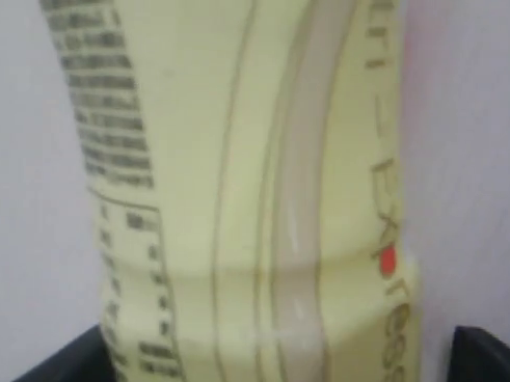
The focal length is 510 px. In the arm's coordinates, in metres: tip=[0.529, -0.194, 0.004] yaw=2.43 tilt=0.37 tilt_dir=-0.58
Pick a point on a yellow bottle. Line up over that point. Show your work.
Yellow bottle: pixel (237, 125)
Where the gripper would land: (296, 362)
Gap right in the picture ≈ 0.002 m
Gap up in the picture ≈ 0.061 m
Picture right, in the arm's axes = (cos(yaw), sin(yaw)) = (cos(2.43), sin(2.43)) = (-0.757, 0.653)
Picture up, in the arm's axes = (-sin(yaw), cos(yaw)) = (-0.653, -0.757)
Move = gap right * picture right + gap up * picture up = 0.002 * (-0.757, 0.653) + 0.061 * (-0.653, -0.757) = (-0.041, -0.045) m
Target = tip + move = (0.529, -0.194) + (-0.041, -0.045) = (0.488, -0.239) m
Length of the move = sqrt((-0.041)^2 + (-0.045)^2) = 0.061 m
Lined up before moving (within 0.02 m)? 0.061 >= 0.02, so no
